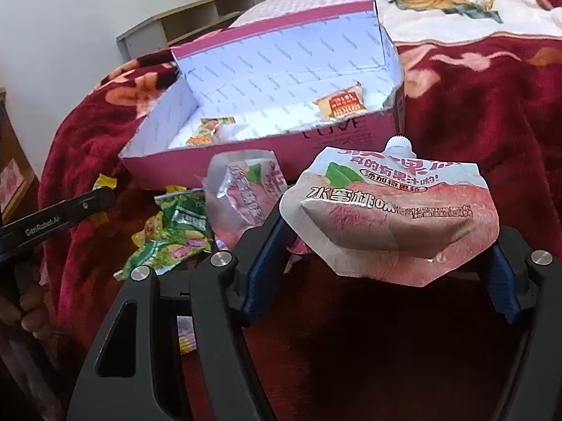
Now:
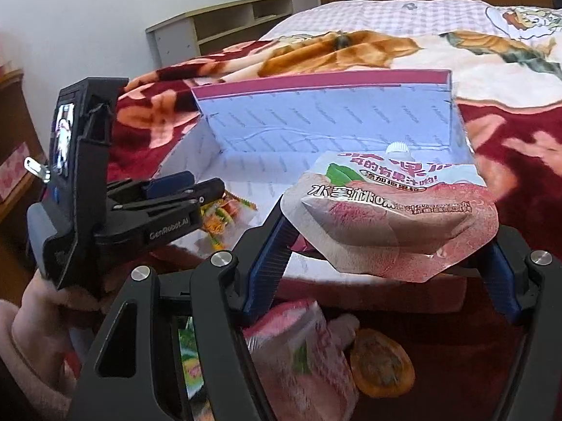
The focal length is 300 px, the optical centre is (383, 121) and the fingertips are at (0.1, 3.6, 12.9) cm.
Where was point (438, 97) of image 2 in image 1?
[369, 23]
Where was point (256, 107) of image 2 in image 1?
[227, 56]
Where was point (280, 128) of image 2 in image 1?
[248, 72]
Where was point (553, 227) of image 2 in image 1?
[470, 104]
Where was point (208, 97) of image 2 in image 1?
[186, 55]
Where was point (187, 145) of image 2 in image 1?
[169, 100]
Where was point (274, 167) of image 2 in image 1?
[245, 109]
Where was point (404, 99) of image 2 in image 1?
[343, 29]
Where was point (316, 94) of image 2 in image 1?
[274, 35]
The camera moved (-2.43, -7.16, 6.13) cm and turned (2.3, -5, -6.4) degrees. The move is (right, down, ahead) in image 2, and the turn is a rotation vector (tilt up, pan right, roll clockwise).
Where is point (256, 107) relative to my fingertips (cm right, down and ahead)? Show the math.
In image 1: (227, 56)
Lens distortion: too large to triangulate
Estimated depth ≈ 28.6 cm
Right of the camera ≈ -13.0 cm
Down from the camera ≈ -1.4 cm
From the fingertips = (right, down, depth) - fingertips = (-13.0, -1.4, 28.6) - (0.1, 3.6, 12.9) = (-13.1, -5.0, 15.7) cm
Between the fingers? no
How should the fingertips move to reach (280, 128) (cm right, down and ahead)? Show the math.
In image 1: (248, 72)
Lens distortion: too large to triangulate
Estimated depth ≈ 29.9 cm
Right of the camera ≈ -10.7 cm
Down from the camera ≈ 0.7 cm
From the fingertips = (right, down, depth) - fingertips = (-10.7, 0.7, 29.9) - (0.1, 3.6, 12.9) = (-10.8, -2.9, 17.0) cm
Between the fingers? no
